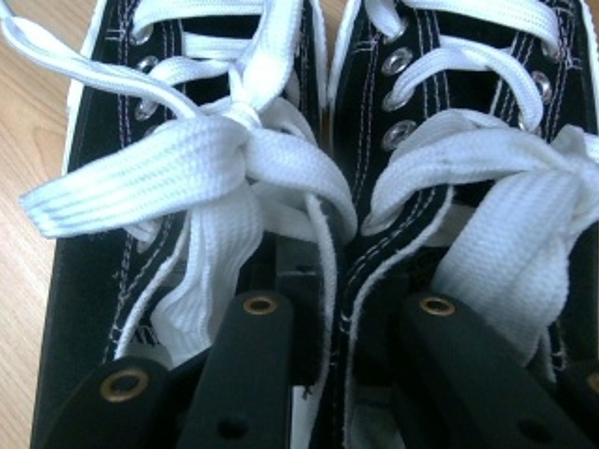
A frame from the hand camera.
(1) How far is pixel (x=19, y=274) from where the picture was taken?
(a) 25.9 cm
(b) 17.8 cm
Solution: b
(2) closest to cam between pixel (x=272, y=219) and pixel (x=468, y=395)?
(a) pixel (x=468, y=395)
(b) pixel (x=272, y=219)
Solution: a
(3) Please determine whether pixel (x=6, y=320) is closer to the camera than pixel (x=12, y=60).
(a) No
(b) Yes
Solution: b
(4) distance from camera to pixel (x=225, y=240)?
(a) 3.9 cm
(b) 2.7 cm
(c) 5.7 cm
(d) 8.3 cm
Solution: d
